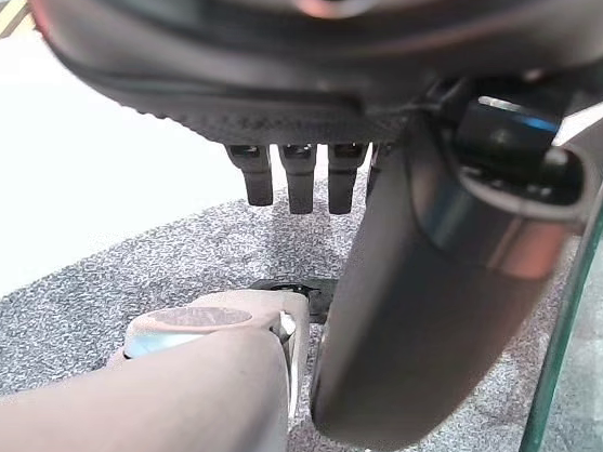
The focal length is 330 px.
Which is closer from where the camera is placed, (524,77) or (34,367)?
(524,77)

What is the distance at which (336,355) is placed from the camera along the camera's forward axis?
73 millimetres

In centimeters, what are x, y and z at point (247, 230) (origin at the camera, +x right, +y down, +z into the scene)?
(-8.2, 0.8, 49.8)

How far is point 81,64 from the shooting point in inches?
2.84

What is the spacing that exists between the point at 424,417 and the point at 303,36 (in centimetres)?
8.5

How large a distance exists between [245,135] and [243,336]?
0.190 ft

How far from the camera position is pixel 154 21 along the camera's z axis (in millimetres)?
62

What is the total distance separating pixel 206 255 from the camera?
0.48 m

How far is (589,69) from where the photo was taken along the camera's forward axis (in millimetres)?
63

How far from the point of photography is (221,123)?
83 millimetres

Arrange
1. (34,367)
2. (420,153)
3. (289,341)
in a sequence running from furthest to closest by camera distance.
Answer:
(34,367) > (289,341) > (420,153)

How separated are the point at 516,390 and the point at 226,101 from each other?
23.89 inches

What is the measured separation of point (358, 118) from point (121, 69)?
51mm

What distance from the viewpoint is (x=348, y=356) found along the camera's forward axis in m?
0.07

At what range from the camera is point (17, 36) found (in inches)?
21.04

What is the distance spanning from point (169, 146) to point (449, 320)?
1.732ft

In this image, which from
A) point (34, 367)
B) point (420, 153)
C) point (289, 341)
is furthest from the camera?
point (34, 367)

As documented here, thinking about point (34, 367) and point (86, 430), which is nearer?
point (86, 430)

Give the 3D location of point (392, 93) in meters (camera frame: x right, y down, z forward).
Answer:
(0.018, -0.026, 0.063)

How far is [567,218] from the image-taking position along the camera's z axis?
5.2cm

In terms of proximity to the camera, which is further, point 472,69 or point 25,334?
point 25,334

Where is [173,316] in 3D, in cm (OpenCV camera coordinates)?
(-5.8, 4.1, 15.1)

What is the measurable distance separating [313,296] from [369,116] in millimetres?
401
